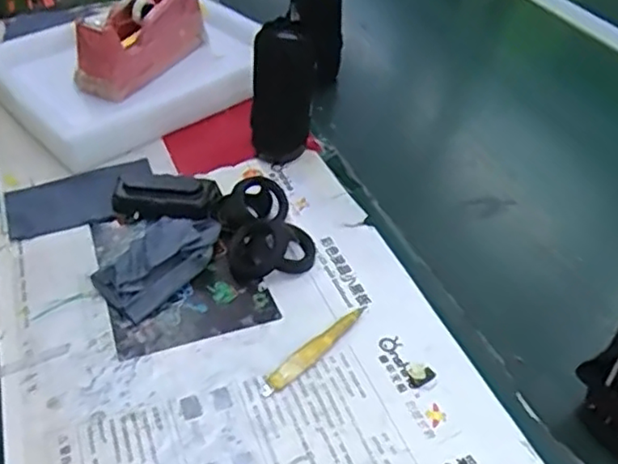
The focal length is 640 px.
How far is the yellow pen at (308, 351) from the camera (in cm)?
53.6
